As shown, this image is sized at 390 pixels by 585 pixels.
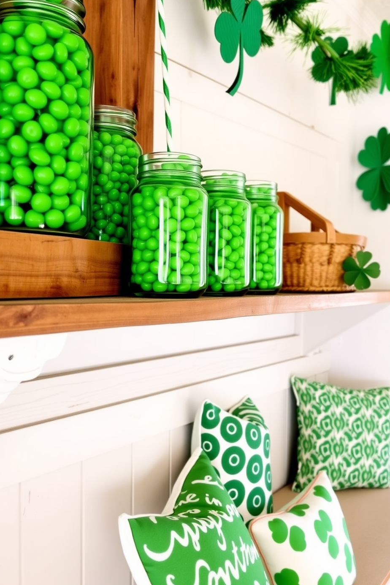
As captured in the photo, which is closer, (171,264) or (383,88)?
(171,264)

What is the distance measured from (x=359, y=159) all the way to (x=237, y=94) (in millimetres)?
789

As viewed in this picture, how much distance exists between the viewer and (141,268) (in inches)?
26.9

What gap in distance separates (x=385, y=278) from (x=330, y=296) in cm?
96

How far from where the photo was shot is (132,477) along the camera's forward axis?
107 centimetres

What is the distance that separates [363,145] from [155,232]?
159 centimetres

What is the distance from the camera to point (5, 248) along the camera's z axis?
530 millimetres

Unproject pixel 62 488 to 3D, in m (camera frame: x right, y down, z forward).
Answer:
(-0.24, 0.35, 0.92)

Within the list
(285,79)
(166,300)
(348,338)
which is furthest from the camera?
(348,338)

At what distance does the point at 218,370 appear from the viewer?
1.32 metres

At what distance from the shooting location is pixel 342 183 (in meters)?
1.96

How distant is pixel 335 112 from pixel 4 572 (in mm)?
1754

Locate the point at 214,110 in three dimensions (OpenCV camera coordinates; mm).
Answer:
(49, -459, 1284)

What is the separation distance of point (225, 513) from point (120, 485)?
239mm

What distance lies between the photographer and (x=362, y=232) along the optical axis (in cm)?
200

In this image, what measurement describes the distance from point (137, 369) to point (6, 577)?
43 cm

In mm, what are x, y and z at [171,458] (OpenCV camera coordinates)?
(-55, 381, 1173)

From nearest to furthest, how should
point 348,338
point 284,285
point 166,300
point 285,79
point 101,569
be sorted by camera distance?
1. point 166,300
2. point 101,569
3. point 284,285
4. point 285,79
5. point 348,338

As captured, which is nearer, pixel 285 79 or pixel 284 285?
pixel 284 285

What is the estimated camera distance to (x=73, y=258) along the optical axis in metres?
0.61

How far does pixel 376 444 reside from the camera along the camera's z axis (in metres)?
1.64

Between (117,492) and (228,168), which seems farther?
(228,168)

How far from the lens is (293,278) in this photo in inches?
48.0
